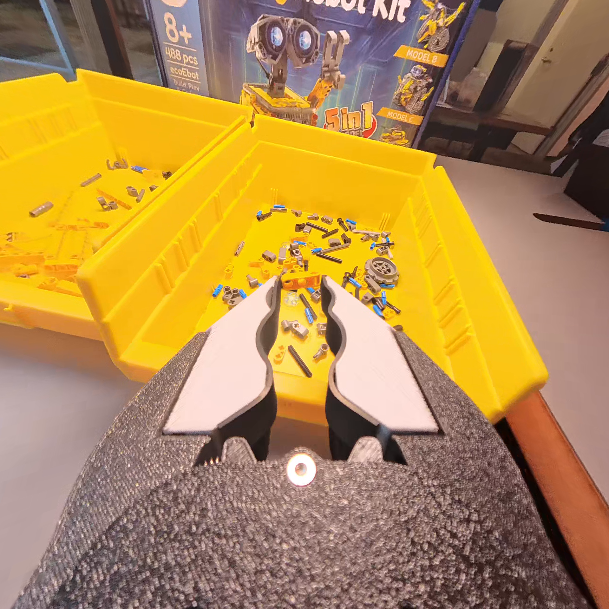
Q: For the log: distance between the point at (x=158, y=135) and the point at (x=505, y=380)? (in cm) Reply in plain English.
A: Looks like 44.2 cm.
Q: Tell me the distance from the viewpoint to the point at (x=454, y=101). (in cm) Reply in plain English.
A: Maybe 137.6 cm.
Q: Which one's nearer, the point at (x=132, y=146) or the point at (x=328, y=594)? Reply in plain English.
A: The point at (x=328, y=594).
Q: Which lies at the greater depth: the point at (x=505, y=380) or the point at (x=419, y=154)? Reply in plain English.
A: The point at (x=419, y=154), by depth.
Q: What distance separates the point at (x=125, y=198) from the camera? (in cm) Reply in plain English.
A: It's 30.6 cm away.
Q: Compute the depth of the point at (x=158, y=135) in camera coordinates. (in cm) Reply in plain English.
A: Close to 33.5 cm.
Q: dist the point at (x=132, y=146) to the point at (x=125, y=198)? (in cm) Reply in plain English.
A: It comes to 10.2 cm.
